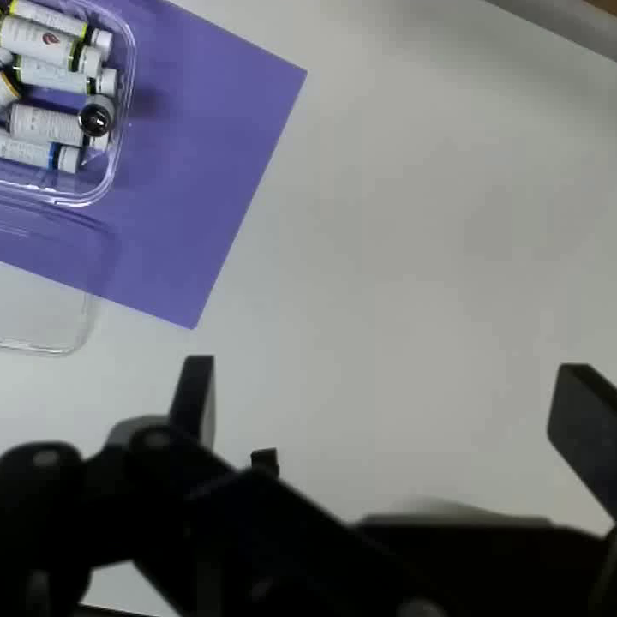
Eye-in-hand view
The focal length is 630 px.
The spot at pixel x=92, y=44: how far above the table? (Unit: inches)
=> 1.0 in
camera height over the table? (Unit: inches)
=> 22.4 in
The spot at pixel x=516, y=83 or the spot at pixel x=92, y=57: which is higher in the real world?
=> the spot at pixel x=92, y=57
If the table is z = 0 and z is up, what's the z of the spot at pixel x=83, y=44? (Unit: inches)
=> 1.4 in
